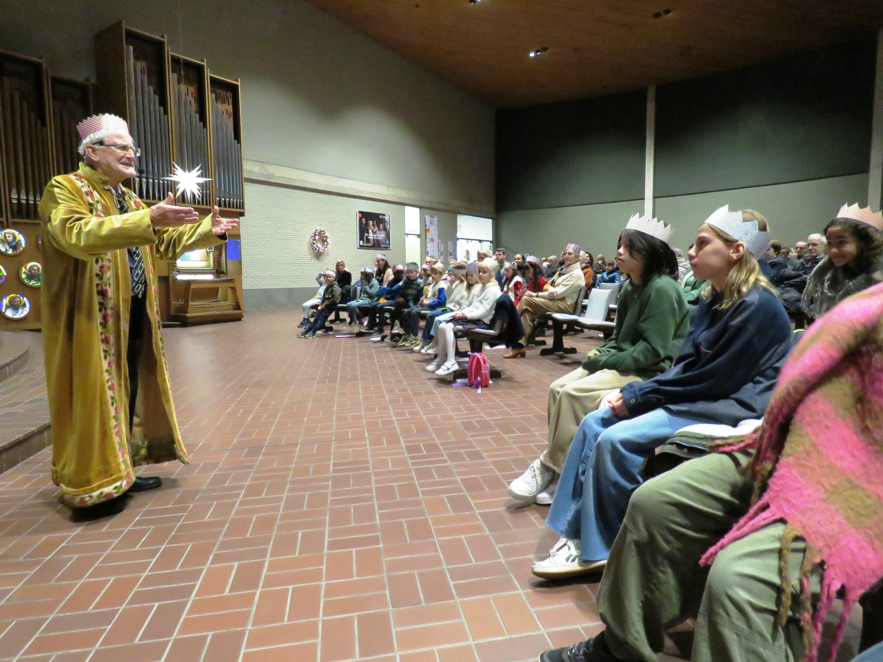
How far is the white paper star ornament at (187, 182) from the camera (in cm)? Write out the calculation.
Endpoints: (163, 179), (212, 179)
True size ≈ 32.1 cm
Size in the image = 212 − 163 = 49 px
Focal length ≈ 520 px
Distance = focal length × true size ÷ size in the image = 520 × 32.1 ÷ 49 = 340.7 cm
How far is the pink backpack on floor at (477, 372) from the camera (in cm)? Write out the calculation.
Endpoints: (478, 352), (478, 387)
True size ≈ 36.0 cm
Size in the image = 387 − 352 = 35 px
Distance = focal length × true size ÷ size in the image = 520 × 36.0 ÷ 35 = 534.9 cm
